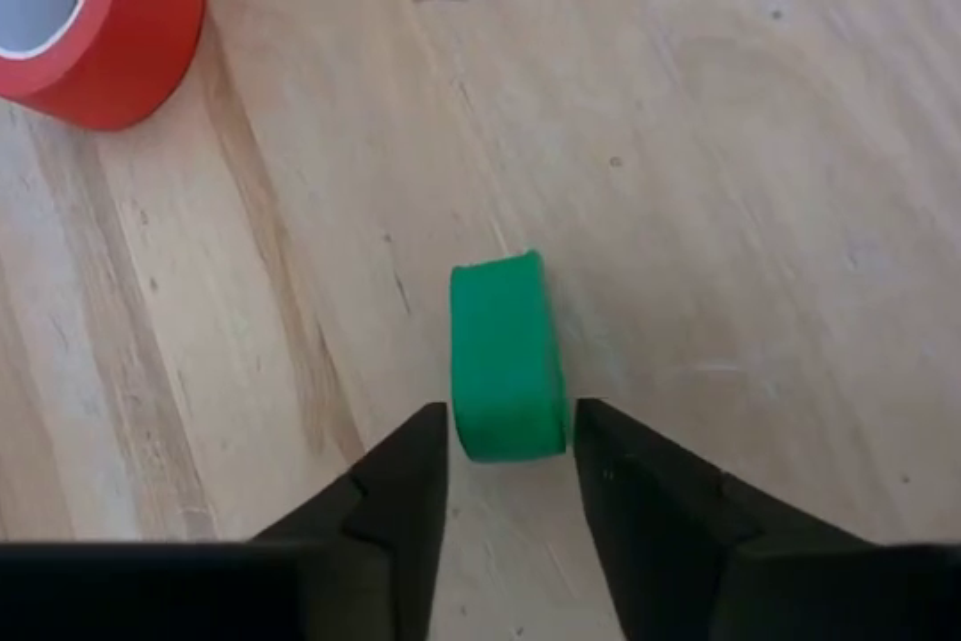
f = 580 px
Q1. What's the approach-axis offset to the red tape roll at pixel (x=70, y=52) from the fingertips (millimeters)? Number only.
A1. 49

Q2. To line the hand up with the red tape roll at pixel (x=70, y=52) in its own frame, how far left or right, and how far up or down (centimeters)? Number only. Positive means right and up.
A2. -9.9, 6.8

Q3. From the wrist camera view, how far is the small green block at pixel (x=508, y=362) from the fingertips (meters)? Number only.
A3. 0.016

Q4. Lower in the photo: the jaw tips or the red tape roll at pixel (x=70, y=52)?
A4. the jaw tips

